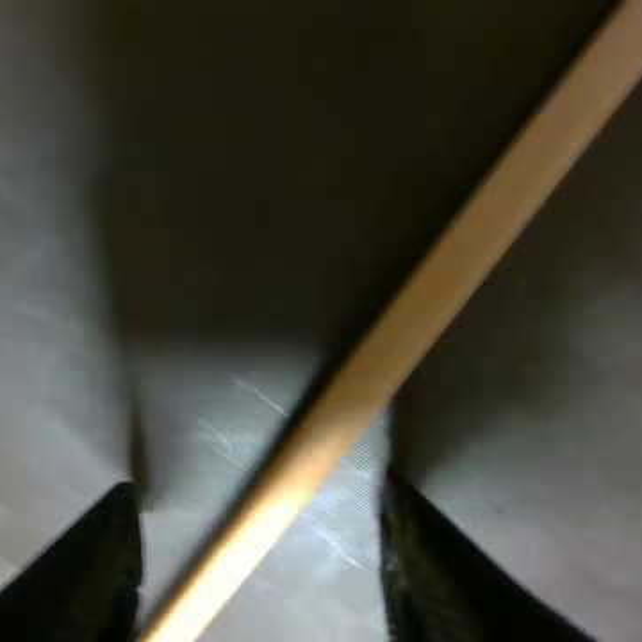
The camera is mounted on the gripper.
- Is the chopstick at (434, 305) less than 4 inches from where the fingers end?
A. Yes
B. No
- A
